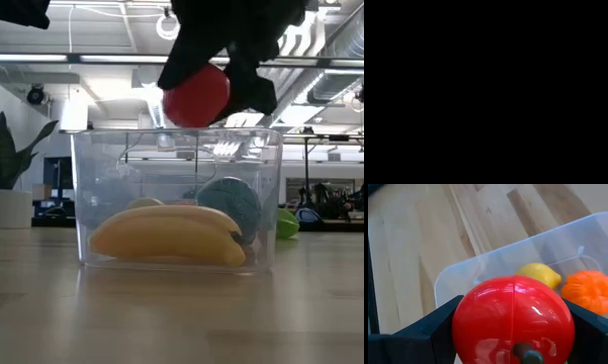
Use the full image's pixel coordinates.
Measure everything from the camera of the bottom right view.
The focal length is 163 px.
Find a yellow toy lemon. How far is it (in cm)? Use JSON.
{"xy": [540, 275], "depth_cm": 18.3}
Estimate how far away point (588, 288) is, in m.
0.16
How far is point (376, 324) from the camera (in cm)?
30.7
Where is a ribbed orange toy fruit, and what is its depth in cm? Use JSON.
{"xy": [590, 291], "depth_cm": 16.0}
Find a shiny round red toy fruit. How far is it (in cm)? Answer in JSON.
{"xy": [513, 320], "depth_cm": 6.7}
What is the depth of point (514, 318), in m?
0.07
